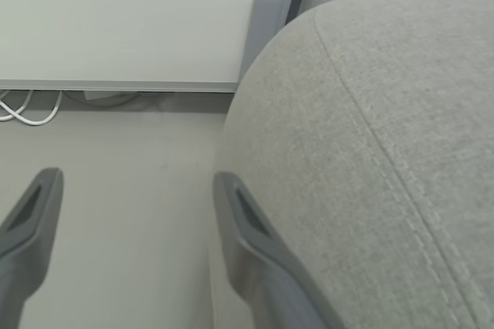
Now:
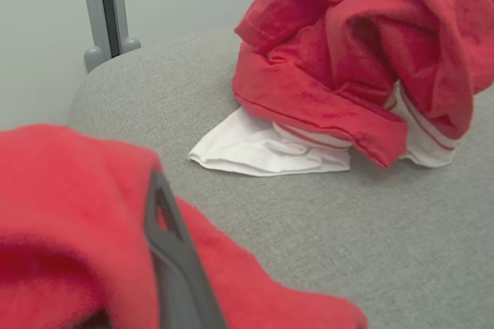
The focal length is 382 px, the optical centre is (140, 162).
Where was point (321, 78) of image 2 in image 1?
out of view
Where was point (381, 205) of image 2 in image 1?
out of view
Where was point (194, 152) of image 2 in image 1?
out of view
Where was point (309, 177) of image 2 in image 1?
out of view
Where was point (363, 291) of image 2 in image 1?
out of view
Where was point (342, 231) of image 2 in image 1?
out of view
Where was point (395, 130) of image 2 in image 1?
out of view
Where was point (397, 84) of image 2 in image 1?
out of view
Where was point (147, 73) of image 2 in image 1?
[482, 31]
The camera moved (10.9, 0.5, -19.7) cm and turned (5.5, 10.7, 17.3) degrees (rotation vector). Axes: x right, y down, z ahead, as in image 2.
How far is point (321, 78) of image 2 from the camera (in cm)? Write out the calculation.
Match in image 1: out of view, so can't triangulate
Depth ≈ 27.3 cm
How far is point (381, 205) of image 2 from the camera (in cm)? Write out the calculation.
Match in image 1: out of view, so can't triangulate
Depth ≈ 23.6 cm
